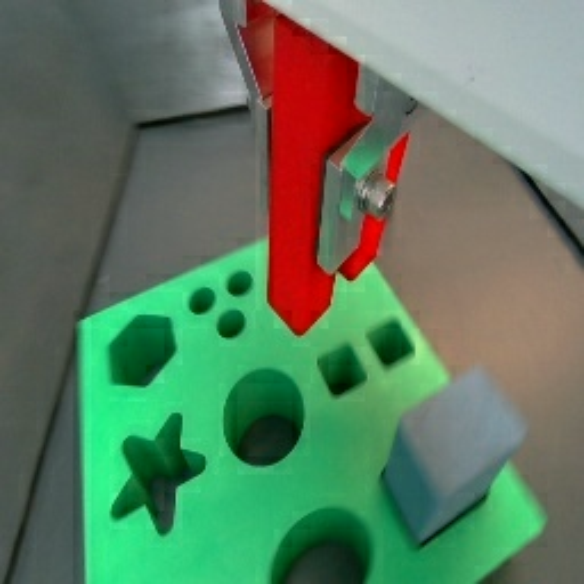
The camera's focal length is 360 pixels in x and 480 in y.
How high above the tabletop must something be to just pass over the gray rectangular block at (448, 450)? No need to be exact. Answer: Measured up from the tabletop, the highest point of the gray rectangular block at (448, 450) is at 10 centimetres.
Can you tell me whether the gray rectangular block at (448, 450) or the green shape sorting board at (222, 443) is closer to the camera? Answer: Of the gray rectangular block at (448, 450) and the green shape sorting board at (222, 443), nearest the camera position is the gray rectangular block.
